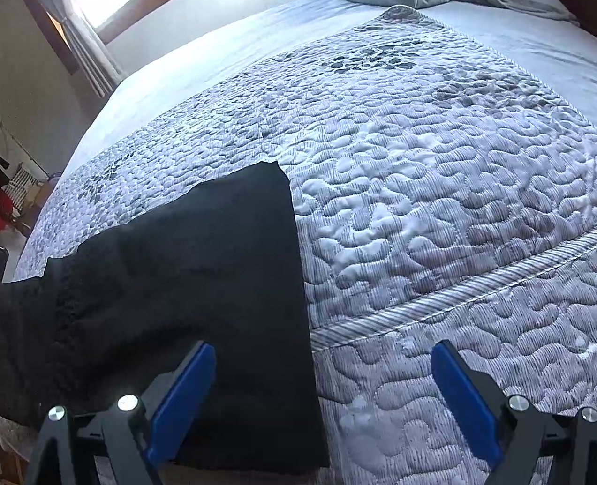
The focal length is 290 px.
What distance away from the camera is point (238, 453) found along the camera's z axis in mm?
126

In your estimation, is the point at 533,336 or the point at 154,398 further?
the point at 533,336

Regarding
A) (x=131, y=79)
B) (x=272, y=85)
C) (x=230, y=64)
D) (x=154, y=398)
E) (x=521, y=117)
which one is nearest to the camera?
(x=154, y=398)

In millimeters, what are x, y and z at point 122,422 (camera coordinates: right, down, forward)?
(-53, 50, 60)

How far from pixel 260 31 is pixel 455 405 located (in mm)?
1104

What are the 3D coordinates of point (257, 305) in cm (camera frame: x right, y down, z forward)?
(-2.4, 3.7, 16.5)

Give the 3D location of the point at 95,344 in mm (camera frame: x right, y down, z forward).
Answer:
(-150, 69, 162)

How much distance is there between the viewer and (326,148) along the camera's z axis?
28.1 cm

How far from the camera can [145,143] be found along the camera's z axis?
536mm

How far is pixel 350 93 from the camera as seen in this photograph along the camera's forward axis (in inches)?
13.51

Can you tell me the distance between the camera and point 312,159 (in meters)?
0.280

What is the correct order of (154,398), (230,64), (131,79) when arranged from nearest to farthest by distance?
(154,398), (230,64), (131,79)

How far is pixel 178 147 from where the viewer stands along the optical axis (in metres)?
0.436

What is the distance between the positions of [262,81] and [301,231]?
1.322ft

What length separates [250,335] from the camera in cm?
15.5

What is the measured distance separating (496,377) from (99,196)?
0.650 meters

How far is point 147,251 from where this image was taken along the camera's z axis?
19.6cm

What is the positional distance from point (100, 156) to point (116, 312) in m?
0.704

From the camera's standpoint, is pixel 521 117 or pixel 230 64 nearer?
pixel 521 117

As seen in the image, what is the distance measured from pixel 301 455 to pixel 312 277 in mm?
127

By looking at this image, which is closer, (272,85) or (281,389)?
(281,389)

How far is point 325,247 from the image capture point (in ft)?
0.736

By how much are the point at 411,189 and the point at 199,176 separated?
25.5cm
